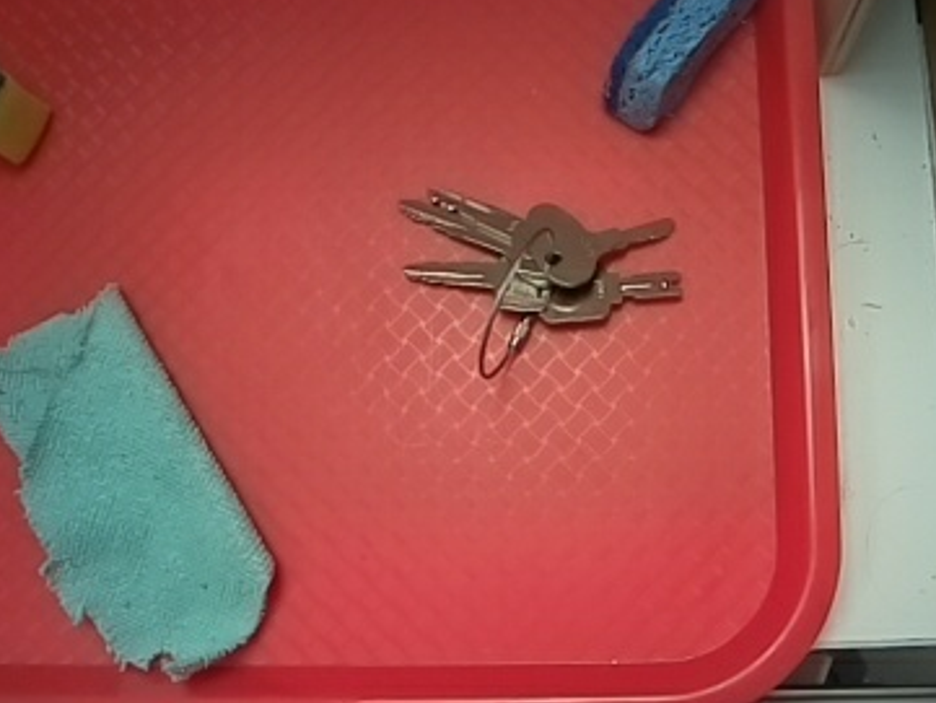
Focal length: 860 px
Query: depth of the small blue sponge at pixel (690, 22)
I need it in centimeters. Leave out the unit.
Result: 27.7
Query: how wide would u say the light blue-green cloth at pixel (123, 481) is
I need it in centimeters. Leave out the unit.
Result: 6.6
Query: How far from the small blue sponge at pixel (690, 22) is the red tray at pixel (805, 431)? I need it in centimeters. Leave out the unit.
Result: 14.0
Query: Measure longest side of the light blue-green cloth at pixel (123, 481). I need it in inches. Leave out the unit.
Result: 5.1
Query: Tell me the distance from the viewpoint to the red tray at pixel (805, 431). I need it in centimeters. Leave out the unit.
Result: 27.8
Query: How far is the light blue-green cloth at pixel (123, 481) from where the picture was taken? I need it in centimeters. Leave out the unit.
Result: 28.0
